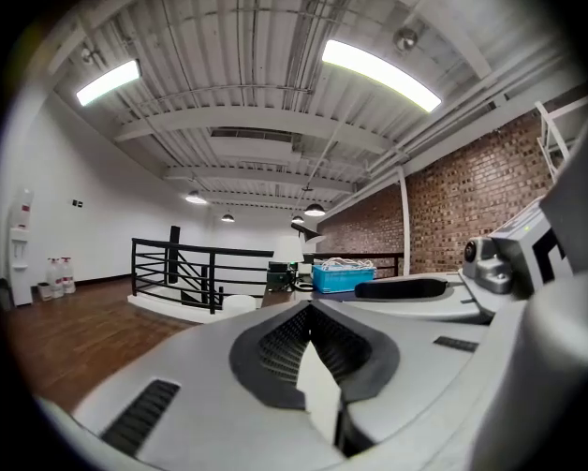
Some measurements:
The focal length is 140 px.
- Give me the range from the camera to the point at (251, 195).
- 15.0 ft.
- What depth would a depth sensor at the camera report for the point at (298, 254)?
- 2.9 ft.
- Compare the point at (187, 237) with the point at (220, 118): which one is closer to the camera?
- The point at (220, 118).
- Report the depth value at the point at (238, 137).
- 5.9 ft.
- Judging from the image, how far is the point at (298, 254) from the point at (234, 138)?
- 6.7 ft.
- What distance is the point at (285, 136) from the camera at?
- 6.3 ft.
